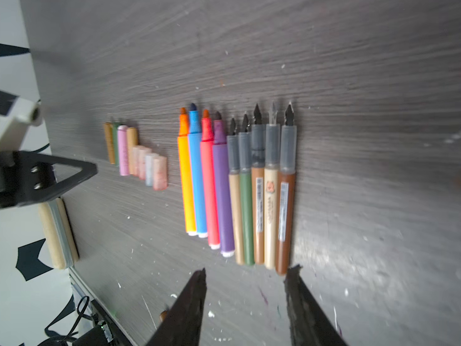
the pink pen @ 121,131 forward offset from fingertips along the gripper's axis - 0.197 m.
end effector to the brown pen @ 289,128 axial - 0.074 m.
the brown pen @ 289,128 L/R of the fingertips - Right.
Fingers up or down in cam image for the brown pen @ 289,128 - Up.
